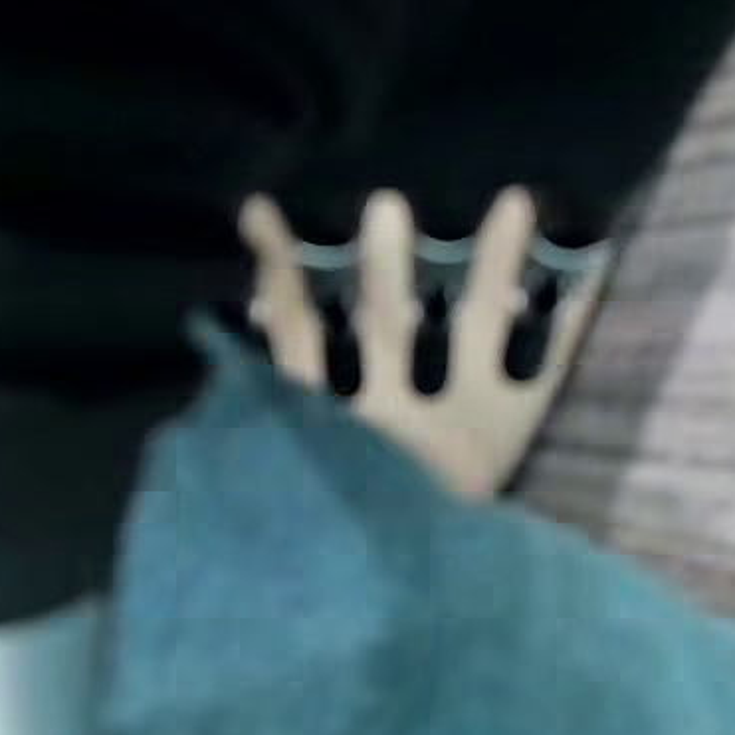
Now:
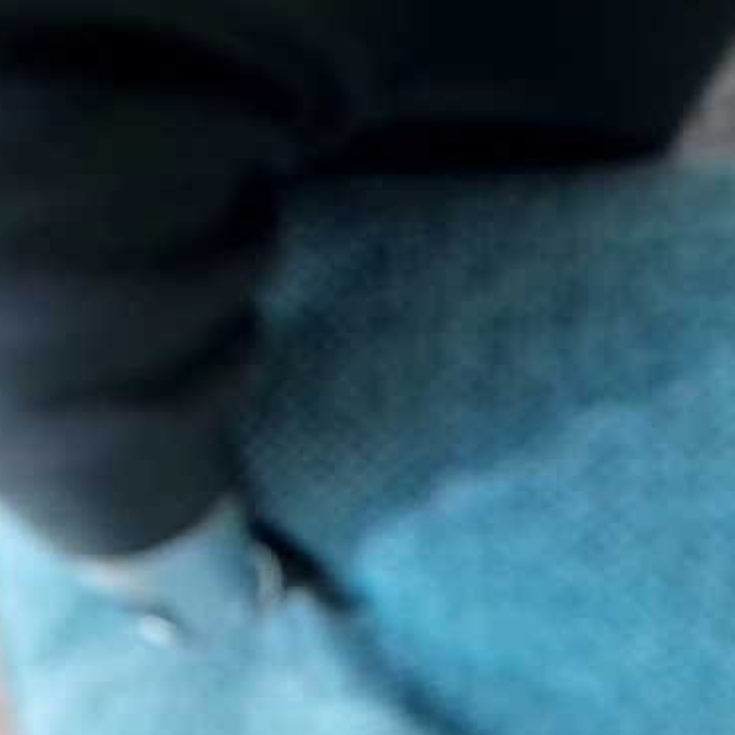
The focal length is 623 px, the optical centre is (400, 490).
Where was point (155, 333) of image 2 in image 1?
on the gripper
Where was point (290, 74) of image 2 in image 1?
on the gripper
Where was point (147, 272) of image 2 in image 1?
on the gripper
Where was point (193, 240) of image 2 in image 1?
on the gripper
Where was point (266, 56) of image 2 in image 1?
on the gripper
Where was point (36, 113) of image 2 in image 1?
on the gripper
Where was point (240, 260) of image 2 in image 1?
on the gripper
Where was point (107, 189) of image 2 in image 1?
on the gripper
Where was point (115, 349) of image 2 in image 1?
on the gripper
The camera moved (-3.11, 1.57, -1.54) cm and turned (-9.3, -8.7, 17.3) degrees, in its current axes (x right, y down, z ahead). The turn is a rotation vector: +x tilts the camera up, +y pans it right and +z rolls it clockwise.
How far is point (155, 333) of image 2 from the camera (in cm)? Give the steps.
Same point in image 1: it moves with the camera, so can't triangulate
Depth by eye ≈ 7.1 cm
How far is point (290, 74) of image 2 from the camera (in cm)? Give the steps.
Same point in image 1: it moves with the camera, so can't triangulate
Depth by eye ≈ 5.6 cm
